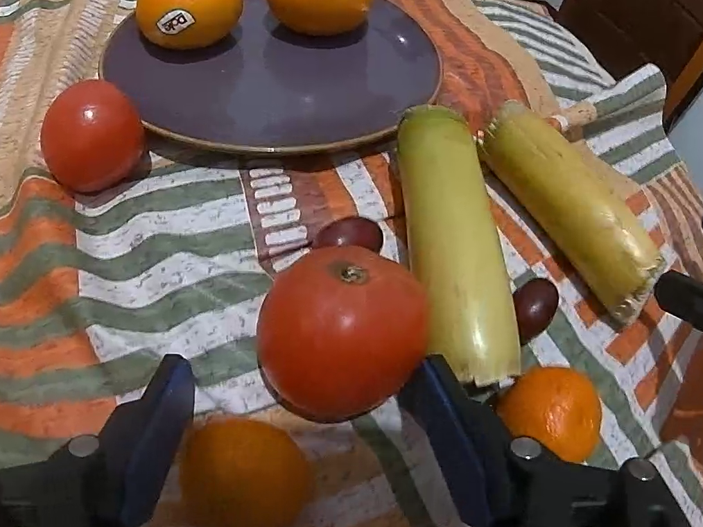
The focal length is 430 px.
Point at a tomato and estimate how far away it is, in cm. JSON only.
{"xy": [344, 317], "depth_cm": 10.2}
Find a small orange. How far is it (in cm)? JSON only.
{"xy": [552, 405], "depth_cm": 10.4}
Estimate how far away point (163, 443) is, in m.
0.09
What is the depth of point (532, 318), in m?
0.14
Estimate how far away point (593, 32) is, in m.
1.50
